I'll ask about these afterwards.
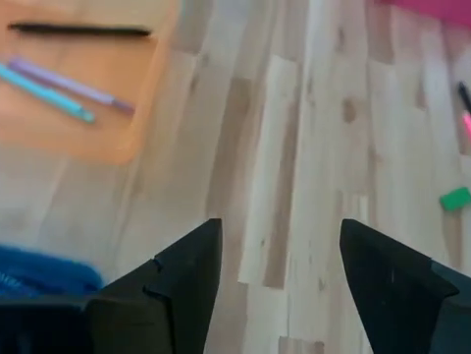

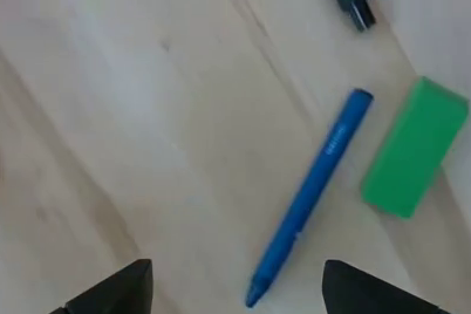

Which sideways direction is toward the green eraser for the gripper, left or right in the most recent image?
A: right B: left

A: right

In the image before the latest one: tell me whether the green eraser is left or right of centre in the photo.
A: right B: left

A: right

